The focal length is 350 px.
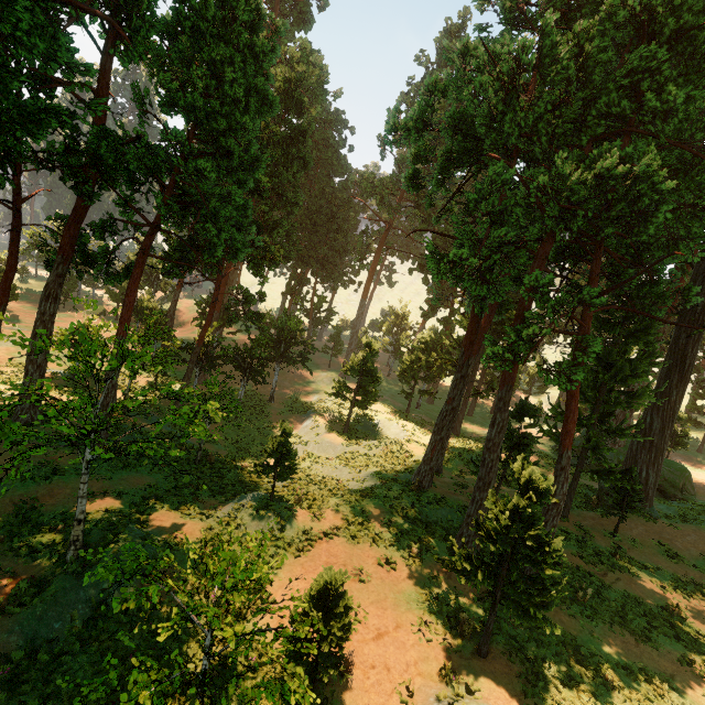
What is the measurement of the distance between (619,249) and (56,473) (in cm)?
2812

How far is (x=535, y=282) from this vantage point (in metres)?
11.7

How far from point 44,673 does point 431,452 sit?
1583 cm

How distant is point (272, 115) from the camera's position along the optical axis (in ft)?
55.7

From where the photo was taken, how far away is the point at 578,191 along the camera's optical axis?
426 inches

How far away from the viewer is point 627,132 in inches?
532

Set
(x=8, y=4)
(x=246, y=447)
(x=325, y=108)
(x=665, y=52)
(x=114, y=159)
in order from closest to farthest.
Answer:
(x=8, y=4)
(x=665, y=52)
(x=114, y=159)
(x=246, y=447)
(x=325, y=108)

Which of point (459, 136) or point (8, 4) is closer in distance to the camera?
point (8, 4)

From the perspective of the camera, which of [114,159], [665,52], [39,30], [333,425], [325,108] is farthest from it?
[325,108]

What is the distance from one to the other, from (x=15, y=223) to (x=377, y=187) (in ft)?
116

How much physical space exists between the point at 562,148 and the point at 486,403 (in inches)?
1730

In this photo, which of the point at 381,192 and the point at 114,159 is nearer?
the point at 114,159

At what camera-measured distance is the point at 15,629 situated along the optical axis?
8.70 m

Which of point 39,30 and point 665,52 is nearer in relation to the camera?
point 665,52

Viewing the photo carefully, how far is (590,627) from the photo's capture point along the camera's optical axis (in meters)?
12.8

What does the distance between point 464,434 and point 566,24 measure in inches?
1227

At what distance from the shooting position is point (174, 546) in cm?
1236

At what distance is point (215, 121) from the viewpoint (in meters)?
15.6

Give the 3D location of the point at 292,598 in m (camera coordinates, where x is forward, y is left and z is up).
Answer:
(7.25, 1.23, -5.06)

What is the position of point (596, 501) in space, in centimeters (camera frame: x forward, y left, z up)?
(2248, -1556, -952)

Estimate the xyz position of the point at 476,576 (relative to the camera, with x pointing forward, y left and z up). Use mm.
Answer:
(10250, -3604, -6518)

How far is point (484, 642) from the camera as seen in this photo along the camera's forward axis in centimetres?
1080

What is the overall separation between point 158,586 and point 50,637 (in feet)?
17.6
